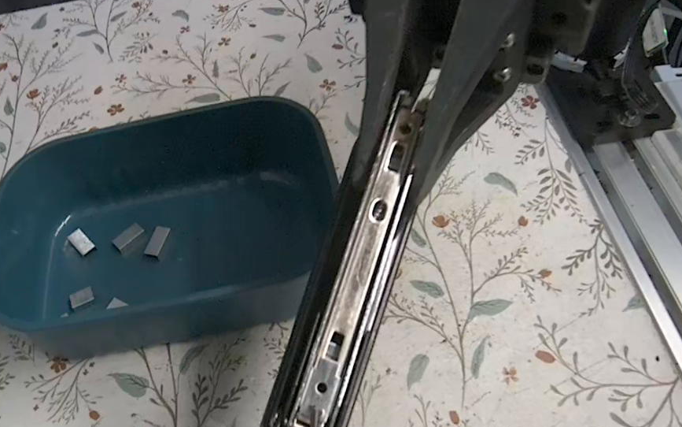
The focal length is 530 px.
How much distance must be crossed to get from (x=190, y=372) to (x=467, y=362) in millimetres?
183

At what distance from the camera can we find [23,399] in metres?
0.327

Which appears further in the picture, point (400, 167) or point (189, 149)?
point (189, 149)

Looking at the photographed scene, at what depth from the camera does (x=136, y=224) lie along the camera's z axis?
0.417m

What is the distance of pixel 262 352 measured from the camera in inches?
13.94

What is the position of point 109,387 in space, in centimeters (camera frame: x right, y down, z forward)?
(-16.0, 11.2, 33.5)

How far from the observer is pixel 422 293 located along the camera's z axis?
38.5 centimetres

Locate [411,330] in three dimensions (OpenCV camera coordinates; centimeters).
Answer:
(4.5, 7.6, 36.7)

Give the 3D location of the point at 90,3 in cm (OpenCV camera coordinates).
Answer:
(-30.5, -23.5, 64.1)

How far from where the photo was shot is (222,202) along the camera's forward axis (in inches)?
17.20

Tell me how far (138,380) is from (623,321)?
321 millimetres

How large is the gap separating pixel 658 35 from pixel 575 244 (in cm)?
23.9

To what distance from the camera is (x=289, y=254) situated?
0.403 m

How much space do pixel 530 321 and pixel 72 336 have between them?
301mm

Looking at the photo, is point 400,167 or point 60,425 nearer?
point 400,167

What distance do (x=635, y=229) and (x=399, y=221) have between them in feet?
0.934

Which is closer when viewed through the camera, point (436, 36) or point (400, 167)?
point (400, 167)

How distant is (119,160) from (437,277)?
261 millimetres

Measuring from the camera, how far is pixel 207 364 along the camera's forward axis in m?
0.347

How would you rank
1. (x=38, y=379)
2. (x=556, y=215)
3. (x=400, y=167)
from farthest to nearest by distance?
(x=556, y=215) → (x=38, y=379) → (x=400, y=167)

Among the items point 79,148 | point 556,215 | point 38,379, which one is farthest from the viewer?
point 556,215

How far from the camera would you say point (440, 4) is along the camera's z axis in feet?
0.778

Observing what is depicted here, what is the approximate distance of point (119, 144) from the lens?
0.408 metres
